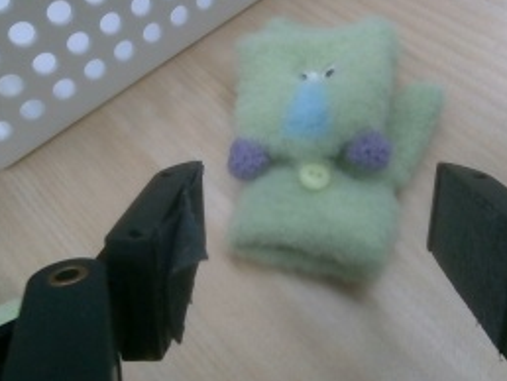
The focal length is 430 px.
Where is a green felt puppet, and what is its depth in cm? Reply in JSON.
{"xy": [325, 158], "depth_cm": 15.5}
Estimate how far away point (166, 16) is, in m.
0.190
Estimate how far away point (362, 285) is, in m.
0.151
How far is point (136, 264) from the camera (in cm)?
6.8
